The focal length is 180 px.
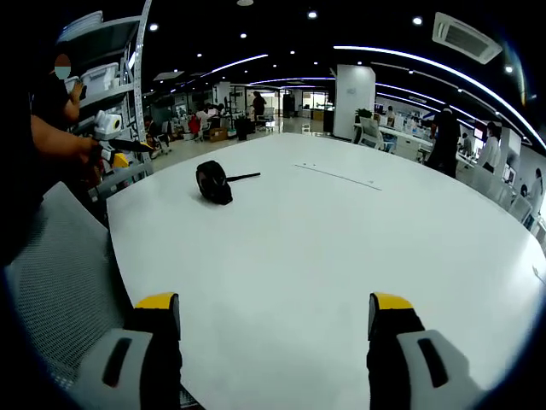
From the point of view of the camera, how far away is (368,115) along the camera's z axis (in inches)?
108.97

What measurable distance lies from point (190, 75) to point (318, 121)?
15.612 feet

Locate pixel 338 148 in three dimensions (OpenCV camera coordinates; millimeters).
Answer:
(324, -322, 858)

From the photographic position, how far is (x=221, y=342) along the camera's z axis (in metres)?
0.151

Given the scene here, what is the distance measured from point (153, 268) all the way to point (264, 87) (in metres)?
6.802

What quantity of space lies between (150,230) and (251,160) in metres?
0.447

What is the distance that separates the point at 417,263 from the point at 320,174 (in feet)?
1.246

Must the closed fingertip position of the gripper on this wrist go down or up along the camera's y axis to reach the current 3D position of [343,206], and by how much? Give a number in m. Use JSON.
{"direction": "up", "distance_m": 0.071}

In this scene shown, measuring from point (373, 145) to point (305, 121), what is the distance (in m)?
3.707

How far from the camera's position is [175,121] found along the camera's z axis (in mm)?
4942

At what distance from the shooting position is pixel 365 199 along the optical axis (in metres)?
0.405

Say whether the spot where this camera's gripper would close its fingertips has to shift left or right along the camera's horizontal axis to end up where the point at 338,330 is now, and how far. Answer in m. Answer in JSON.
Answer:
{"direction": "right", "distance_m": 0.066}

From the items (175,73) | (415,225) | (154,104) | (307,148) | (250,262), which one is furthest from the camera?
(154,104)

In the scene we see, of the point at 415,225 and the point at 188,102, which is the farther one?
the point at 188,102

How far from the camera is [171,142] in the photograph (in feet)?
15.908

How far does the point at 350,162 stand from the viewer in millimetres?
648

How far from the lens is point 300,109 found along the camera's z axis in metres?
5.570

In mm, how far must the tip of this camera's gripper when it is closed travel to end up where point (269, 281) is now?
105

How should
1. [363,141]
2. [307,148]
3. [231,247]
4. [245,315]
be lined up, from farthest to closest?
[363,141] → [307,148] → [231,247] → [245,315]

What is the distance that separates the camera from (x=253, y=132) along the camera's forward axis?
500.5 centimetres

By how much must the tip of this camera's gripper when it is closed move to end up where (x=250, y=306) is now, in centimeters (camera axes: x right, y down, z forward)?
(-3.4, 5.2, 6.7)

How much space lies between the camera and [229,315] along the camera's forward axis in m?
0.180

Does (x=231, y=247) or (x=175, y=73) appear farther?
(x=175, y=73)

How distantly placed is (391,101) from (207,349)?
24.315 ft

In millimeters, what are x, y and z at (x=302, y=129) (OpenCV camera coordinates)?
(833, -2523, 5192)

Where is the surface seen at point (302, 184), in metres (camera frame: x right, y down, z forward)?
(0.070, -0.067, 0.467)
